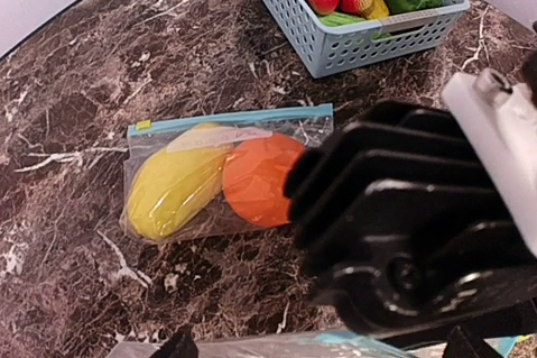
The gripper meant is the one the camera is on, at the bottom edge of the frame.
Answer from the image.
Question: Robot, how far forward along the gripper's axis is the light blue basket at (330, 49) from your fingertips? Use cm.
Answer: Around 32.5 cm

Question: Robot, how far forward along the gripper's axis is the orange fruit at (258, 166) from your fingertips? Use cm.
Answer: Around 18.5 cm

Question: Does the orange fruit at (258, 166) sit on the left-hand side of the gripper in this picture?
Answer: Yes

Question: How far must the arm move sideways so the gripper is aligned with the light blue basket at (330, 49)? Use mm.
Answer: Right 12 mm

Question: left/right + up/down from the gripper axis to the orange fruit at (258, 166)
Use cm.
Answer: Left 4.4 cm and down 3.9 cm

